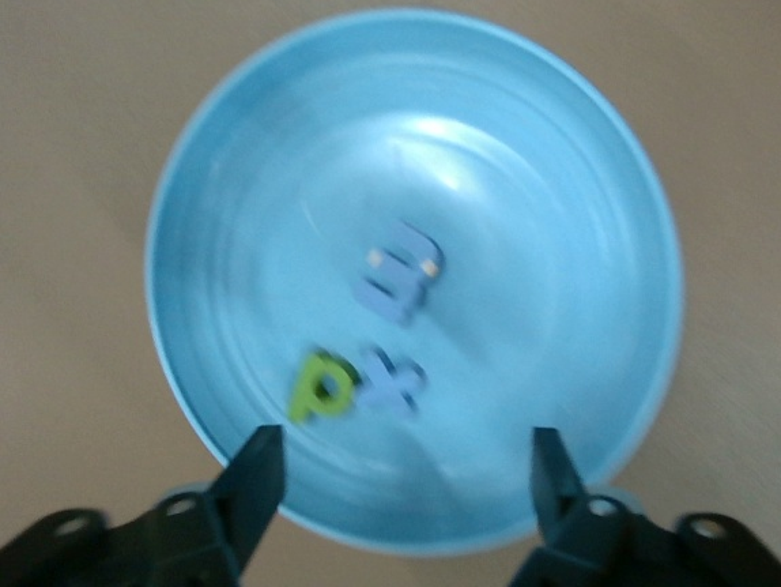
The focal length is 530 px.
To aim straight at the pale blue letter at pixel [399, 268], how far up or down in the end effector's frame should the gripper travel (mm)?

up: 57 mm

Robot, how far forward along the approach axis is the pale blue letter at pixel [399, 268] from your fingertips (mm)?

48 mm

